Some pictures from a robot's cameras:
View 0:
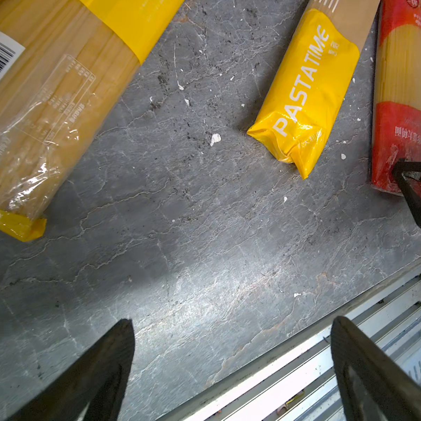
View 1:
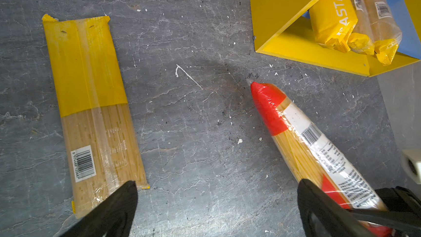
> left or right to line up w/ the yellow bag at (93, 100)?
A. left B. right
A.
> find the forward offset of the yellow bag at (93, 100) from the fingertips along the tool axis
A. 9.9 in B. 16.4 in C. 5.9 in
C.
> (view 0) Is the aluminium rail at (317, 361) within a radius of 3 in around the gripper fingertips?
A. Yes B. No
B.
